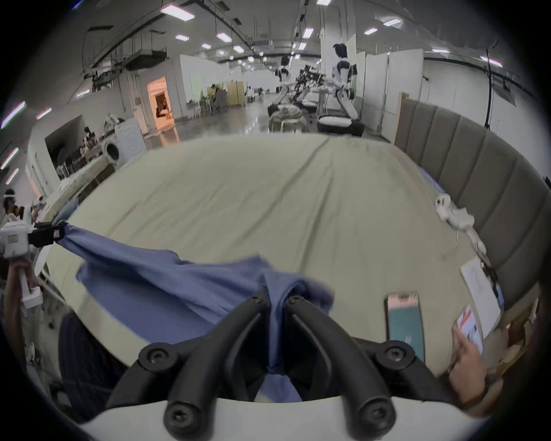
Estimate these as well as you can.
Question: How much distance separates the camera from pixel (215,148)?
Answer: 29.7 in.

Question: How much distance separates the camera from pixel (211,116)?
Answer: 202.3 in.

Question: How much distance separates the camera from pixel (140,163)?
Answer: 31.0 in.

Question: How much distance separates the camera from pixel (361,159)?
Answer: 24.0 in.

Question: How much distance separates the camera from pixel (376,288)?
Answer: 9.3 in.

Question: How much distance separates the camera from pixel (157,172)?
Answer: 24.3 in.

